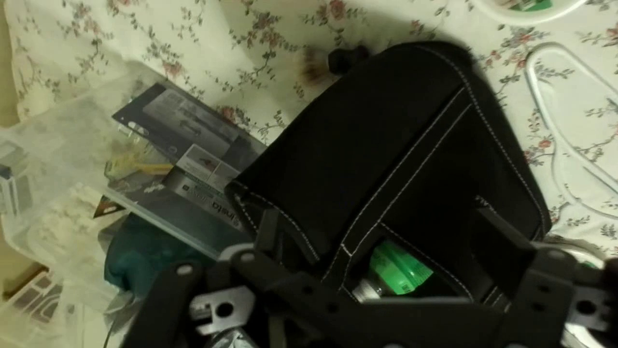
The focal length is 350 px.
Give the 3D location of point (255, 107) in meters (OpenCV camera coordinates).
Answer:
(-0.095, -0.117, 0.601)

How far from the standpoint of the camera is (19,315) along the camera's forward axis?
2.161 ft

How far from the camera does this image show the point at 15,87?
2.440 ft

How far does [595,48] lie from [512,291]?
0.392 m

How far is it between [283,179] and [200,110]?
1.190 feet

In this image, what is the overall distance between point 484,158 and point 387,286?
18.9cm

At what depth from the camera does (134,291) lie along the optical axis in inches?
20.81

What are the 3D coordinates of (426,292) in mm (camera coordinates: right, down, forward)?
(134, 136, 412)

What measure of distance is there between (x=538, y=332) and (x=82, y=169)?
1.695 ft

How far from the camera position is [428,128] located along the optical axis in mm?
397

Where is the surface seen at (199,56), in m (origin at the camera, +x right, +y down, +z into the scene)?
(-0.179, -0.190, 0.566)

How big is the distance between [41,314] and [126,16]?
1.920 ft

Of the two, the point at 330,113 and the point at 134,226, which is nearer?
the point at 330,113

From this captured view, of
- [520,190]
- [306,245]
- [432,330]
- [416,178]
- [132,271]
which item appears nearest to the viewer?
[432,330]

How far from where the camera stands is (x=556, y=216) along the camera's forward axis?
53.2 cm

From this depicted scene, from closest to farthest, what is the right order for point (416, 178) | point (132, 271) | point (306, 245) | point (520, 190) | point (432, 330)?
point (432, 330), point (306, 245), point (416, 178), point (520, 190), point (132, 271)

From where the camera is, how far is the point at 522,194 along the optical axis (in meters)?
0.451

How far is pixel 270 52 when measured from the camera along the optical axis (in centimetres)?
52.3

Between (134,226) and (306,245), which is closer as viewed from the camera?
(306,245)

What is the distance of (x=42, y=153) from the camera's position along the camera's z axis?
17.33 inches

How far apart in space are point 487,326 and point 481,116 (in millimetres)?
393

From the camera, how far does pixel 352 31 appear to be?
1.527 feet
